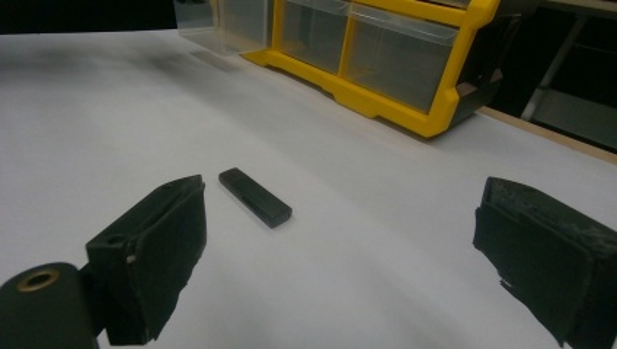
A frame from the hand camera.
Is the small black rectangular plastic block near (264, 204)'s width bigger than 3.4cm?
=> no
